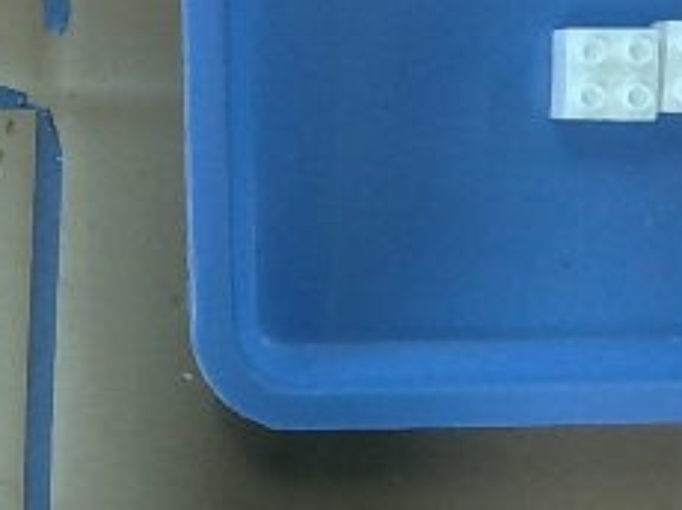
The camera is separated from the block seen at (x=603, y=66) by 48 centimeters.
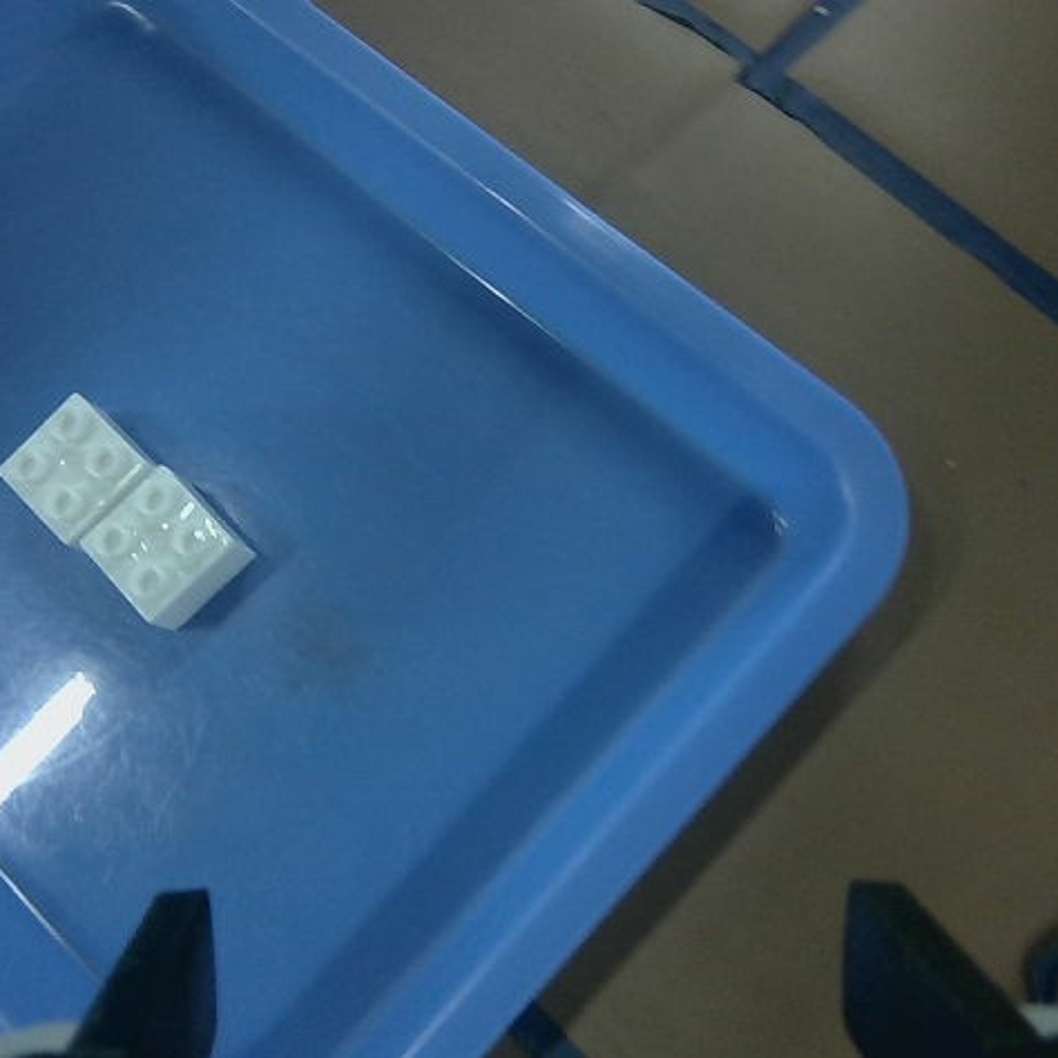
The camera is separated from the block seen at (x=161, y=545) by 28 centimeters.
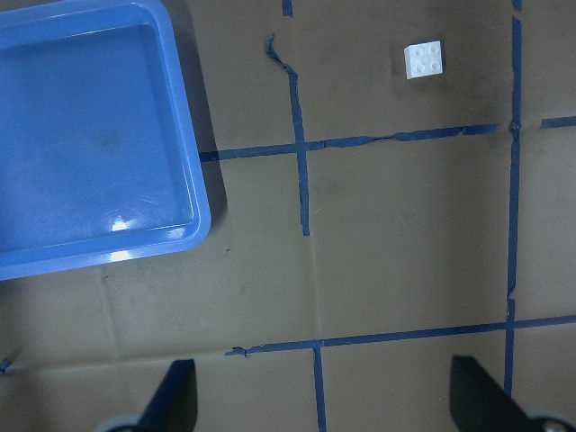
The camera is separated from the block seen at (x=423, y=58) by 42 centimeters.
